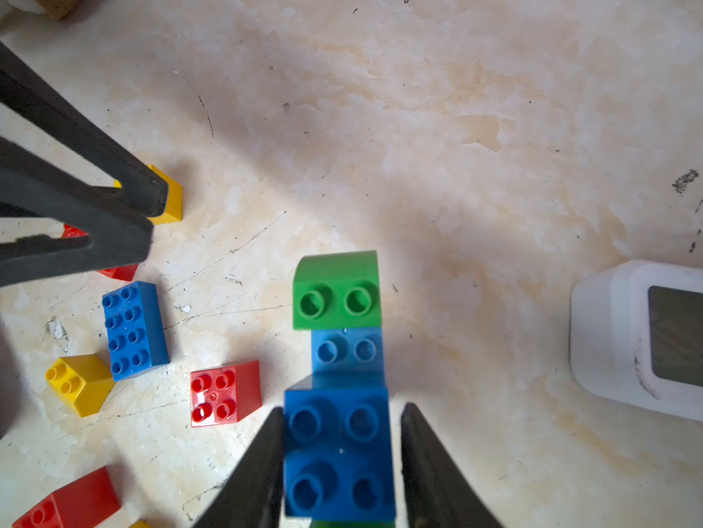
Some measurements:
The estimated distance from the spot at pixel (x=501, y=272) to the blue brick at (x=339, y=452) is 18.5 cm.
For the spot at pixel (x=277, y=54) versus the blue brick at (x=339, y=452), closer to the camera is the blue brick at (x=339, y=452).
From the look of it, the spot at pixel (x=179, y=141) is 26.8 cm from the camera.
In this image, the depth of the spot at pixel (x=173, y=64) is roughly 28.6 cm.
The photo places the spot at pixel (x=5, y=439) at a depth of 22.8 cm.
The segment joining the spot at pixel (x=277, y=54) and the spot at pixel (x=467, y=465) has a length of 35.4 cm.
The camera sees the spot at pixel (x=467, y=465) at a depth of 20.1 cm.
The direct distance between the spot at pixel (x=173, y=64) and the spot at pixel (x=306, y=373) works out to 30.8 cm.
